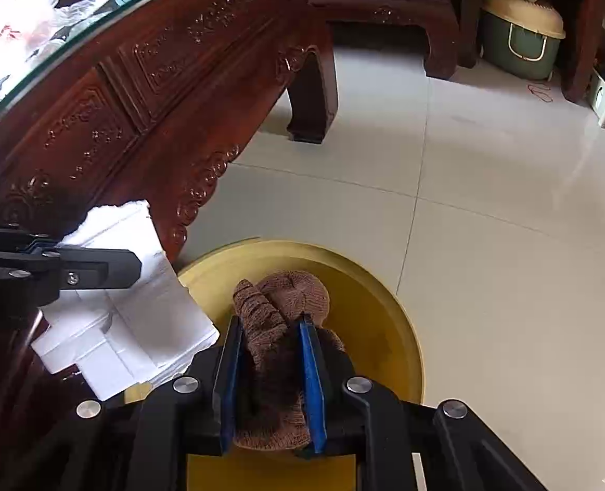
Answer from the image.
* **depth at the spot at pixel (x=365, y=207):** 67 centimeters
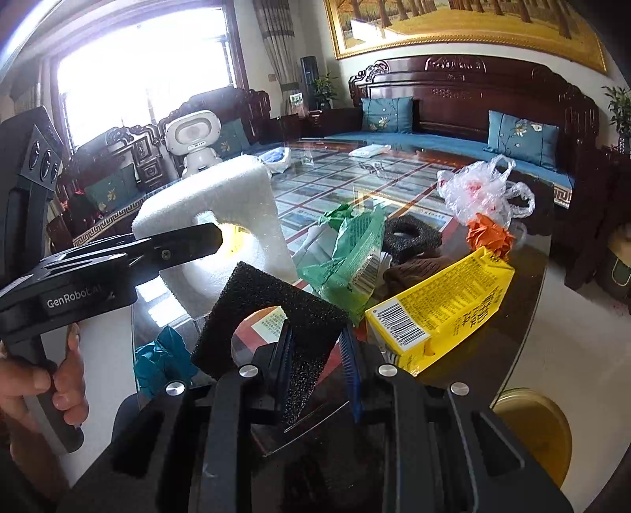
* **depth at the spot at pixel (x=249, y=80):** 188 centimeters
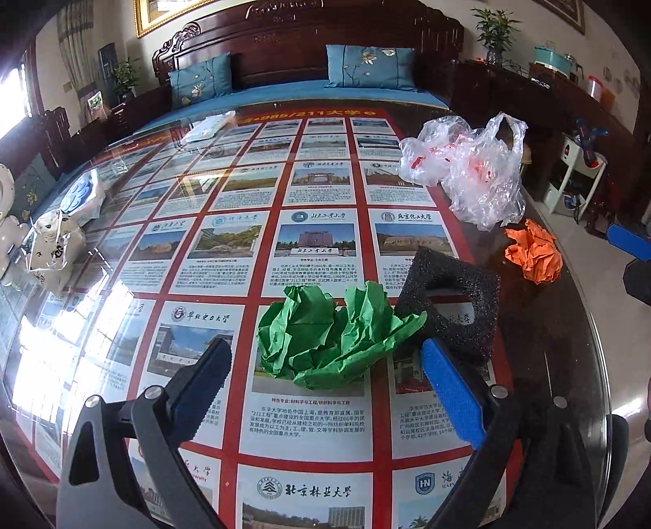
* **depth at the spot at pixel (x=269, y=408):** 12 centimeters
